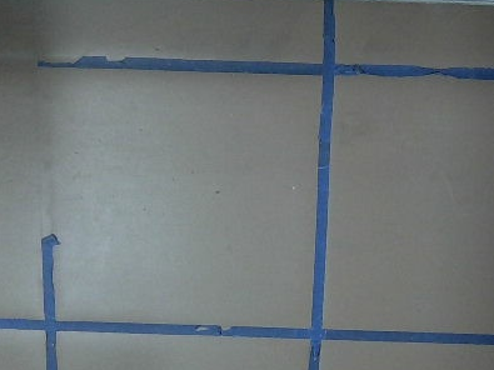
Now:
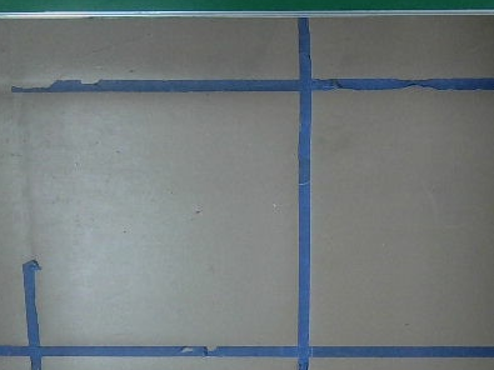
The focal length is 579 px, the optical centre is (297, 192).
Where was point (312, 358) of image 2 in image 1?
[324, 340]
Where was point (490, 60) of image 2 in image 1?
out of view
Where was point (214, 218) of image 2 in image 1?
[233, 198]
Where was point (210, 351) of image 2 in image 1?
[224, 331]
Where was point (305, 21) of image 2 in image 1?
[331, 4]
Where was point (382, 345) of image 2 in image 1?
[394, 330]
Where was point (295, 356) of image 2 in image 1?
[308, 338]
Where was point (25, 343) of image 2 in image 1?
[41, 316]
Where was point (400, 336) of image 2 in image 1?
[412, 322]
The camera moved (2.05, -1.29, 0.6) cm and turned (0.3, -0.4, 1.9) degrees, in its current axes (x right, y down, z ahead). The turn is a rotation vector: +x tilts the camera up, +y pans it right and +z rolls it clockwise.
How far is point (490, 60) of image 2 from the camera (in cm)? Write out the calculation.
Same point in image 1: out of view, so can't triangulate
Depth: about 49.0 cm
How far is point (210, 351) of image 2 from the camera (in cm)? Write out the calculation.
Same point in image 1: (224, 331)
Lens distortion: small
With the camera's turn undone = (224, 331) rotated by (-0.3, 0.4, -1.9) degrees = (233, 336)
Shift in x = 233 - 210 = 23 px
Pixels from centre = 233 - 297 = -64 px
Depth = (focal length * move right - pixels from centre * move ahead) / shift = (579 * 2.05 - (-64) * 0.6) / 23 = (1186.95 - (-38.4)) / 23 = 1225.35 / 23 = 53.3 cm
